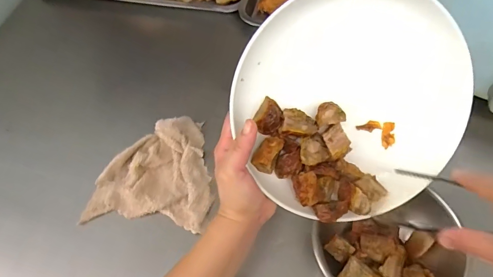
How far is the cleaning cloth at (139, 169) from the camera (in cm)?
48.7
